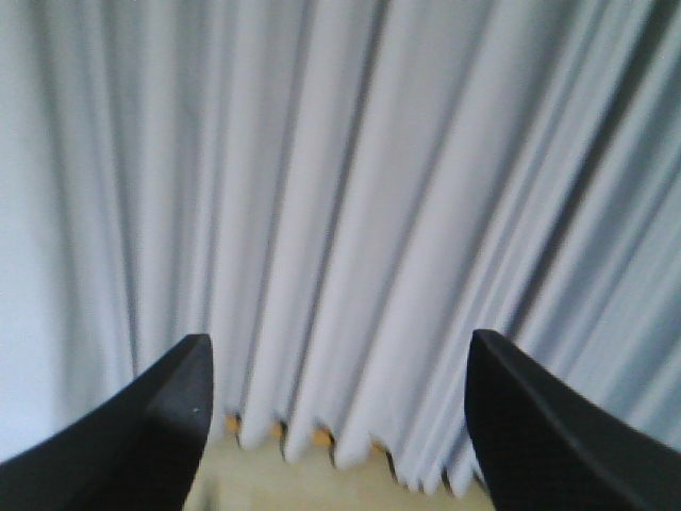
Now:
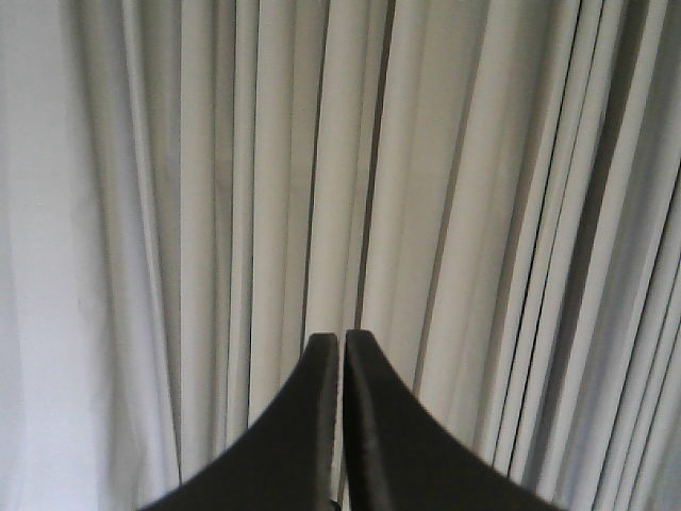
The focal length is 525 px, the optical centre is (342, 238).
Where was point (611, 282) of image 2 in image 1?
[577, 264]
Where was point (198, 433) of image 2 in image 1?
[154, 352]
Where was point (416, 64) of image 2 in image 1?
[422, 14]
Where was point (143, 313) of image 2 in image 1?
[100, 238]
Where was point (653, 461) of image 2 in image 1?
hidden
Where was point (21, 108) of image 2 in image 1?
out of view
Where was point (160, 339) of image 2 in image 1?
[118, 264]
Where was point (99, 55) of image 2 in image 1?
out of view
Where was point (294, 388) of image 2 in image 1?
on the gripper
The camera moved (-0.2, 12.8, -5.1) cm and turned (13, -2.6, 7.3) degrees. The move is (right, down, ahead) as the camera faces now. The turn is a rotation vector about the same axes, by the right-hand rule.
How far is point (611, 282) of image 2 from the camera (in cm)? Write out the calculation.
Same point in image 1: (577, 264)
Lens distortion: small
Corrected for the turn = (577, 264) rotated by (-13, 2.6, -7.3) degrees = (624, 355)
Parallax in y = 355 - 282 = 73 px
Pixels from centre = 355 - 238 = 117 px
Depth = (focal length × move down - pixels from centre × move ahead) / parallax = (525 × 12.8 - 117 × (-5.1)) / 73 = (6720 - (-596.7)) / 73 = 7316.7 / 73 = 100.2 cm
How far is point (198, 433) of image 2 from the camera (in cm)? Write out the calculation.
Same point in image 1: (154, 352)
Lens distortion: small
Corrected for the turn = (154, 352) rotated by (-13, 2.6, -7.3) degrees = (191, 506)
Parallax in y = 506 - 433 = 73 px
Pixels from centre = 506 - 238 = 268 px
Depth = (focal length × move down - pixels from centre × move ahead) / parallax = (525 × 12.8 - 268 × (-5.1)) / 73 = (6720 - (-1366.8)) / 73 = 8086.8 / 73 = 110.8 cm
